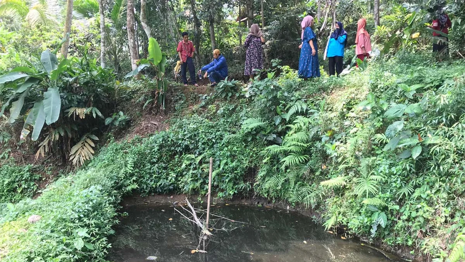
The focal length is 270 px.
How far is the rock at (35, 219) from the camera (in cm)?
432.8
